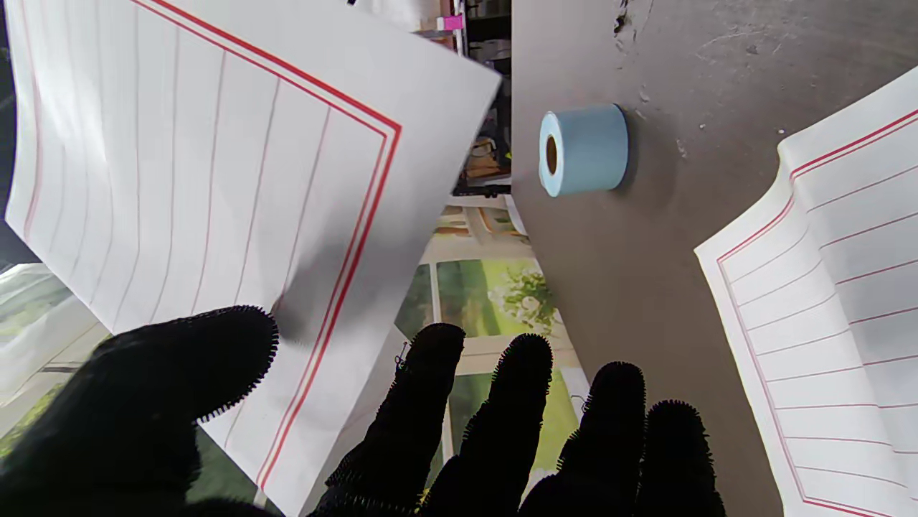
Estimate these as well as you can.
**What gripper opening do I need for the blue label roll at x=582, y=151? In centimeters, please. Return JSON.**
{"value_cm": 9.3}

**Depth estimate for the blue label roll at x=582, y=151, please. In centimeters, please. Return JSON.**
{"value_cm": 37.0}

